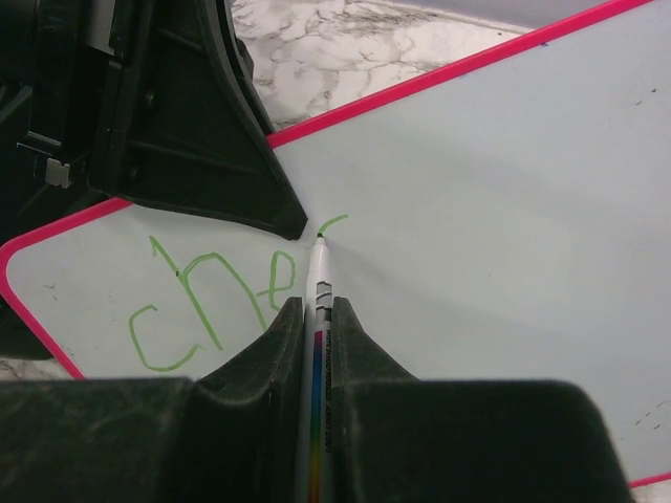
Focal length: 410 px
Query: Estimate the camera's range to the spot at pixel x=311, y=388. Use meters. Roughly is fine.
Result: 0.11
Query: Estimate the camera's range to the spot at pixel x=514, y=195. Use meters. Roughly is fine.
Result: 0.18
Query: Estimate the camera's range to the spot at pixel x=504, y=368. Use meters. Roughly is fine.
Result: 0.21
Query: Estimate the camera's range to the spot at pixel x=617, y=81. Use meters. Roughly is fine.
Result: 0.16
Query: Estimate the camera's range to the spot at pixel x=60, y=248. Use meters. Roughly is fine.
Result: 0.19
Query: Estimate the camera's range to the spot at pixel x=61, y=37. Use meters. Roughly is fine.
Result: 0.12
